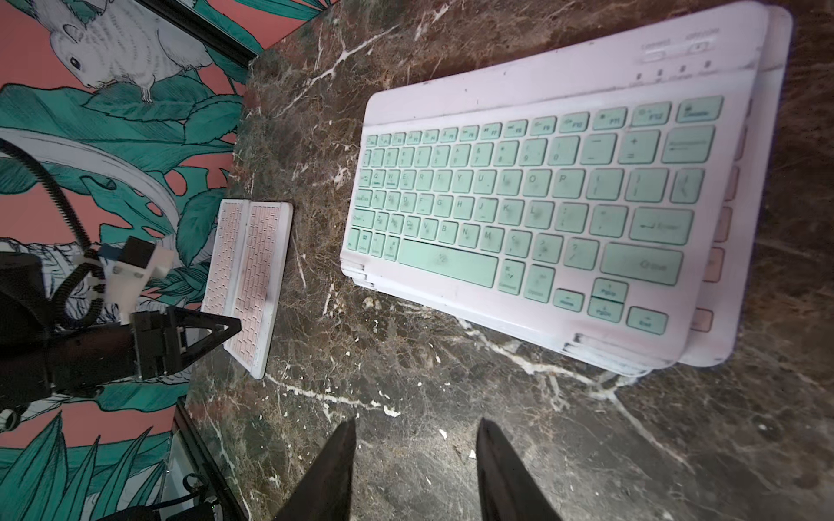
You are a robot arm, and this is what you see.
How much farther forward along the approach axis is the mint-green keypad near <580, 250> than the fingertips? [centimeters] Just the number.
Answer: 7.5
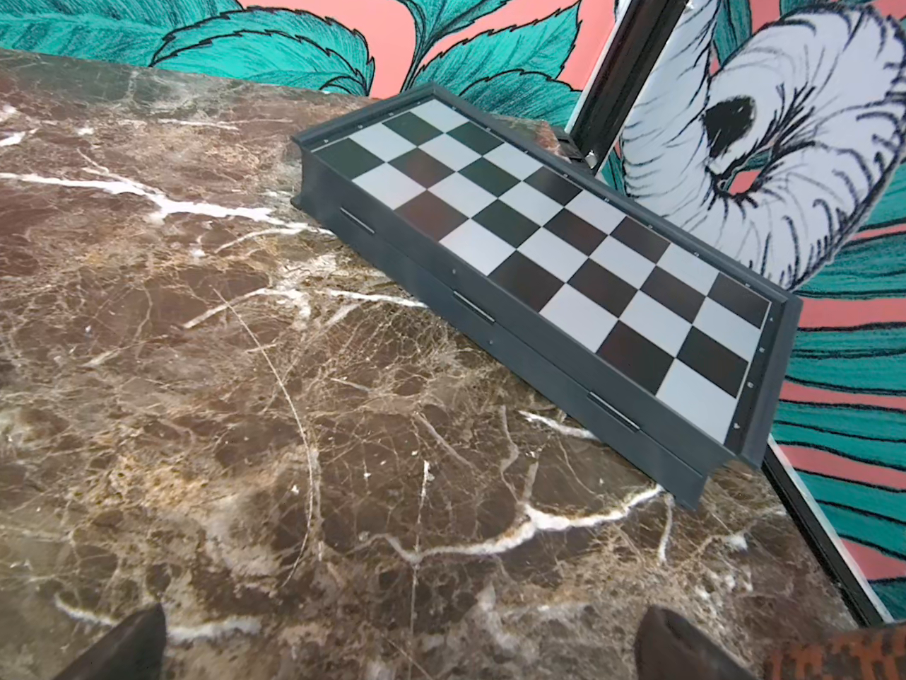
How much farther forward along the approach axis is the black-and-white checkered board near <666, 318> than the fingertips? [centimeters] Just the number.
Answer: 14.3
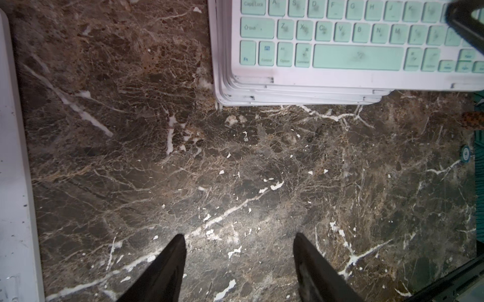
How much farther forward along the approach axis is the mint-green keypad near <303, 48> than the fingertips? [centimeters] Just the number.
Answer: 12.9
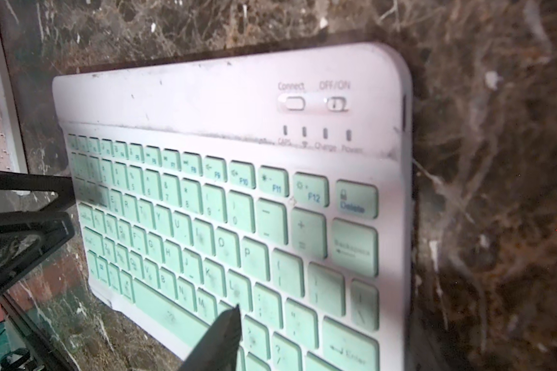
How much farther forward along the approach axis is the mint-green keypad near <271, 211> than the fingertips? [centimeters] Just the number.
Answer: 2.6
